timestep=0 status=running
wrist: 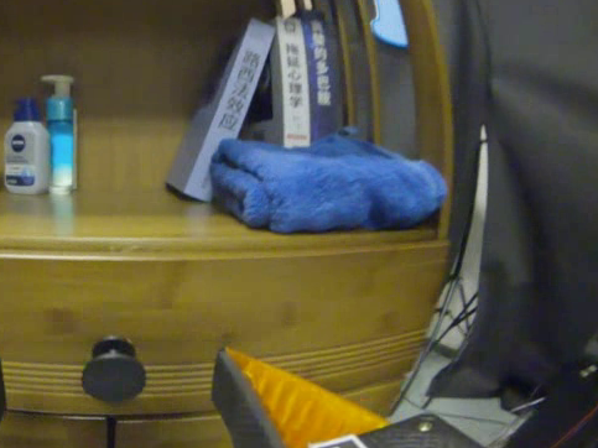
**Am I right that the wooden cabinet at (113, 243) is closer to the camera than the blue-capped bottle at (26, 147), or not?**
Yes

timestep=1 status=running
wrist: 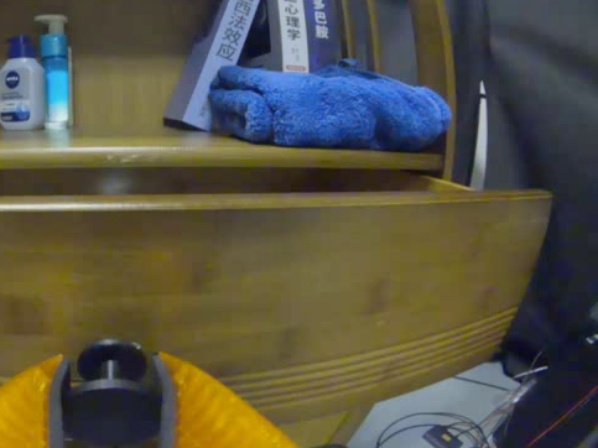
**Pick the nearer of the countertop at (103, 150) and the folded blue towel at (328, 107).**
The countertop

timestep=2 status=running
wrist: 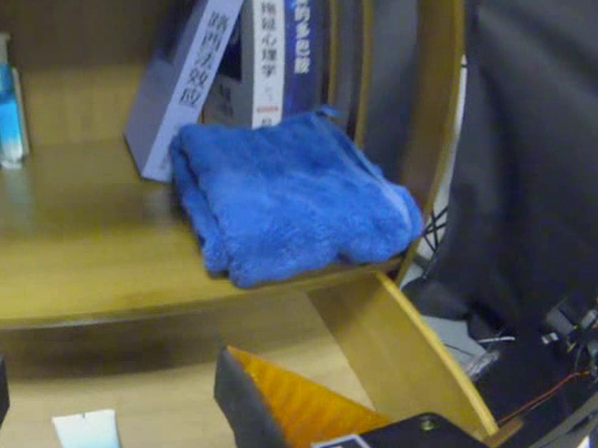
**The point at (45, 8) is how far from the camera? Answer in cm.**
Roughly 36.7 centimeters

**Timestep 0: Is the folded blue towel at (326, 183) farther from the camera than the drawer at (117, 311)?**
Yes

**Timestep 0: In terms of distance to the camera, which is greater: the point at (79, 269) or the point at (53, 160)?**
The point at (53, 160)

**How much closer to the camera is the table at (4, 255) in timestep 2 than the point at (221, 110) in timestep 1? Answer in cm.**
10.3 centimeters

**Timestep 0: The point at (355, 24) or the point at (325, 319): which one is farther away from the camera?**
The point at (355, 24)

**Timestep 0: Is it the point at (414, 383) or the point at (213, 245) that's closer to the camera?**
The point at (213, 245)

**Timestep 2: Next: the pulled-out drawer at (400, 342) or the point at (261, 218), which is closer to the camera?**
The point at (261, 218)

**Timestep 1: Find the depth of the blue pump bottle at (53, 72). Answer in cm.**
Roughly 41.3 centimeters

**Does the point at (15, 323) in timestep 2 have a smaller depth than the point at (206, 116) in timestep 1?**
Yes

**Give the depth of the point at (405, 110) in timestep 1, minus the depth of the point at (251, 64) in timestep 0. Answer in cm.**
-14.7 centimeters

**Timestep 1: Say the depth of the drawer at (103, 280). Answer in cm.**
Roughly 13.5 centimeters

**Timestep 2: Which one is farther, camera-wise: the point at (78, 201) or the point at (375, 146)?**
The point at (375, 146)

